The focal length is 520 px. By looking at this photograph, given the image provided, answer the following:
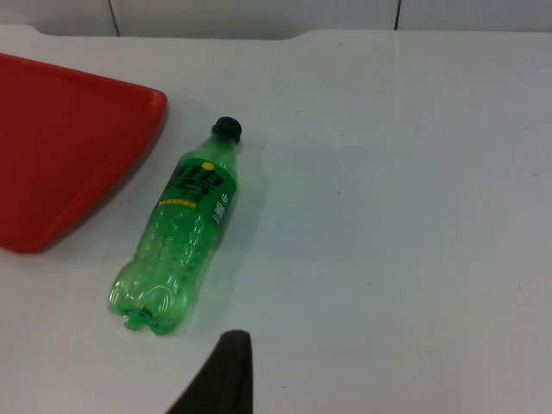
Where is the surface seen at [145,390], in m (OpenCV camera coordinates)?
(-0.099, 0.128, 0.403)

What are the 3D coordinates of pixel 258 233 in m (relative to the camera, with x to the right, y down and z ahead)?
(-0.016, 0.011, 0.499)

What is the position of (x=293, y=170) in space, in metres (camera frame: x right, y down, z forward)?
(0.020, -0.055, 0.554)

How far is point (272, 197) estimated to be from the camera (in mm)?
529

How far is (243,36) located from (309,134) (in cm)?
24.5

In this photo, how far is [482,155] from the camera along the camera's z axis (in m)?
0.555

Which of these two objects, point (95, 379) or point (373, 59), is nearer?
point (95, 379)

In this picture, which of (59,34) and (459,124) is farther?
(59,34)

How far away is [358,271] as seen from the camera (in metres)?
0.466

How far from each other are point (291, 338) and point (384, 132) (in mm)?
275

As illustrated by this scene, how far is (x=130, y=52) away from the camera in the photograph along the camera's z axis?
716 mm

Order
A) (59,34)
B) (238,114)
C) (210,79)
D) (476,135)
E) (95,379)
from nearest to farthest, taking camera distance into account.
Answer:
(95,379)
(476,135)
(238,114)
(210,79)
(59,34)

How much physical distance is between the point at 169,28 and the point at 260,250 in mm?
424

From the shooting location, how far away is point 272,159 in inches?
22.24

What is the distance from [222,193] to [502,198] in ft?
0.892

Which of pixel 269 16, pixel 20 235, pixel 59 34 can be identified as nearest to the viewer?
pixel 20 235

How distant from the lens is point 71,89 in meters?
0.658

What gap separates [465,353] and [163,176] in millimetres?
337

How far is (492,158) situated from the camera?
55.2 centimetres

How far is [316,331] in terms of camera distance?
428 millimetres

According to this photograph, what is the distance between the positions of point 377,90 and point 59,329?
0.438 metres

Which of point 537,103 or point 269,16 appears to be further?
point 269,16

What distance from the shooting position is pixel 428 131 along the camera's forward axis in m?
0.585
